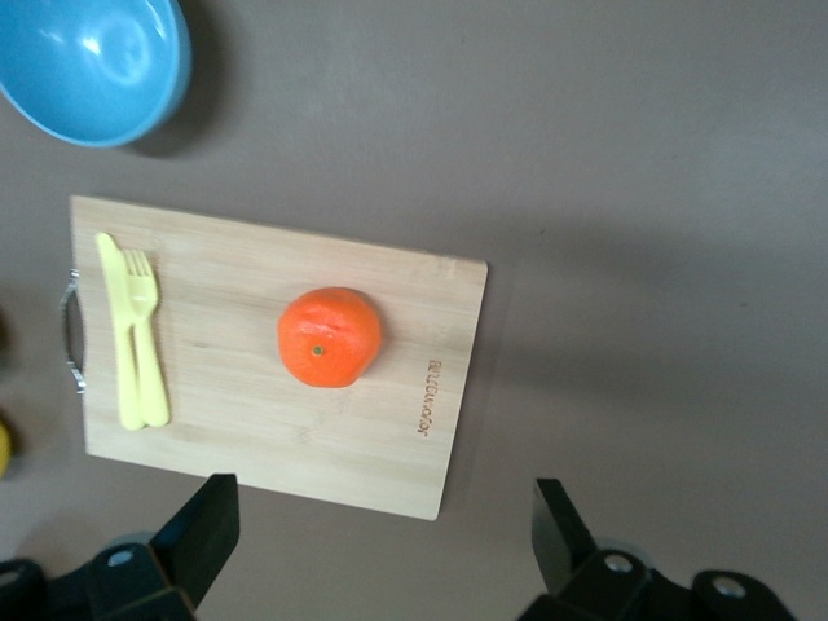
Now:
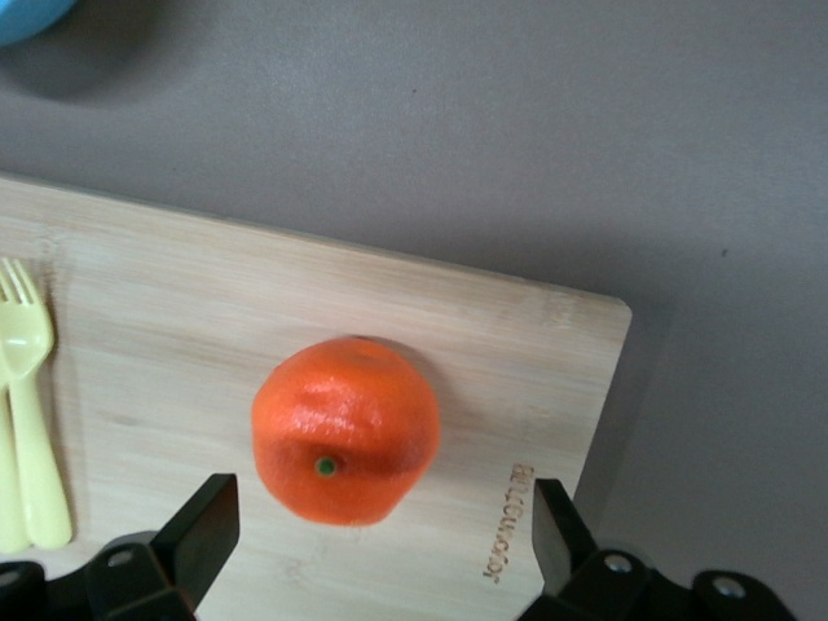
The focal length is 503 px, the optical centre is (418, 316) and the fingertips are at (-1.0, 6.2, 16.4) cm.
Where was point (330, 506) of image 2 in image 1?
[321, 373]
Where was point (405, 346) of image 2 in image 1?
[361, 291]
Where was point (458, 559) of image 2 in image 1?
[402, 422]
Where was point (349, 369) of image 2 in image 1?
[328, 301]
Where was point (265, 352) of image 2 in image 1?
[282, 299]
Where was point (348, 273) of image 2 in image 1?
[327, 251]
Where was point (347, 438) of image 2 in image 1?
[328, 336]
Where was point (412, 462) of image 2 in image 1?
[363, 350]
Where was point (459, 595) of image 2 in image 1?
[404, 445]
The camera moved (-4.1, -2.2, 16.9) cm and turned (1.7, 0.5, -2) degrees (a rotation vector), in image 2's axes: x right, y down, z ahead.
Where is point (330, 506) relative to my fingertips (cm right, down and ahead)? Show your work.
Match in image 1: (321, 373)
Lens distortion: small
With the camera's turn undone = (321, 373) rotated by (-1.7, -0.5, 2) degrees = (314, 385)
Shift in y = 385 − 506 = -121 px
Pixels from centre = 385 − 316 = 69 px
Depth = (focal length × move down − pixels from centre × move ahead) ÷ shift = (503 × (-2.2) − 69 × 16.9) ÷ (-121) = (-1106.6 − 1166.1) ÷ (-121) = -2272.7 ÷ (-121) = 18.8 cm
Right of the camera = (x − centre x) × depth ÷ focal length = (330 − 418) × 18.8 ÷ 503 = -3.3 cm
Down from the camera = (y − centre y) × depth ÷ focal length = (506 − 316) × 18.8 ÷ 503 = 7.1 cm
Offset = (right, down, depth) − fingertips = (-3.3, 7.1, 18.8) − (-1.0, 6.2, 16.4) = (-2.3, 0.9, 2.4) cm
Between the fingers? no
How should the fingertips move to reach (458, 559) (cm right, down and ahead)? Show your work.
Match in image 1: (402, 422)
Lens distortion: small
With the camera's turn undone = (402, 422) rotated by (-1.7, -0.5, 2) degrees = (394, 437)
Shift in y = 437 − 559 = -122 px
Pixels from centre = 437 − 316 = 121 px
Depth = (focal length × move down − pixels from centre × move ahead) ÷ shift = (503 × (-2.2) − 121 × 16.9) ÷ (-122) = (-1106.6 − 2044.9) ÷ (-122) = -3151.5 ÷ (-122) = 25.8 cm
Right of the camera = (x − centre x) × depth ÷ focal length = (458 − 418) × 25.8 ÷ 503 = 2.1 cm
Down from the camera = (y − centre y) × depth ÷ focal length = (559 − 316) × 25.8 ÷ 503 = 12.5 cm
Offset = (right, down, depth) − fingertips = (2.1, 12.5, 25.8) − (-1.0, 6.2, 16.4) = (3.1, 6.3, 9.4) cm
Between the fingers? no
